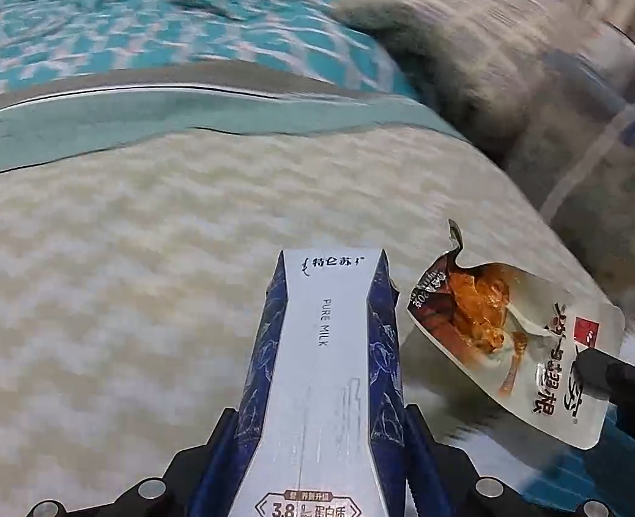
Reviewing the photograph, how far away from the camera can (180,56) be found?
1.374ft

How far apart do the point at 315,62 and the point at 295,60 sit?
0.117ft

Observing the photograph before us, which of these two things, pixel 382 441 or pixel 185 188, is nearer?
pixel 382 441

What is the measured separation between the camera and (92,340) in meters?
0.151

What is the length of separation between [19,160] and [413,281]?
12.97 inches

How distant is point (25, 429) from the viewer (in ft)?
0.365

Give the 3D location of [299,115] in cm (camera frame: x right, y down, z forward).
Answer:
(-1.9, -15.1, 37.4)

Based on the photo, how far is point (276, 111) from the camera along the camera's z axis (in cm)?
36.9

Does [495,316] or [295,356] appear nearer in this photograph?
[295,356]

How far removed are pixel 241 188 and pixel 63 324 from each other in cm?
15.0

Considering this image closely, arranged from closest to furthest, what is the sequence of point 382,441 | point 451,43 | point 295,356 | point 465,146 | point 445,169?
1. point 382,441
2. point 295,356
3. point 445,169
4. point 465,146
5. point 451,43

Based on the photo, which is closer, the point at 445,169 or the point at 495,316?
the point at 495,316

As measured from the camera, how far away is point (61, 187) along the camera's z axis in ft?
0.723

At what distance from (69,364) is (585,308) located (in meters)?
0.261

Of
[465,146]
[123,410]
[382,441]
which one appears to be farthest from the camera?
[465,146]

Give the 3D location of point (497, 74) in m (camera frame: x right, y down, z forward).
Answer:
(0.272, -0.301, 0.490)

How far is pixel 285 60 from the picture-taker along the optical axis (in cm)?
47.2

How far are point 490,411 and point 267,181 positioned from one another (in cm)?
21.5

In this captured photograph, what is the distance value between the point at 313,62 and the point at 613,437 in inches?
22.19

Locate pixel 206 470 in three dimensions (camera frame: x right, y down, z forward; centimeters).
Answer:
(-2.8, 5.1, 7.8)

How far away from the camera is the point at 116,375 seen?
14.3 centimetres

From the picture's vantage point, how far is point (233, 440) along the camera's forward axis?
0.097 meters

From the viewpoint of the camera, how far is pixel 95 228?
20.0 centimetres
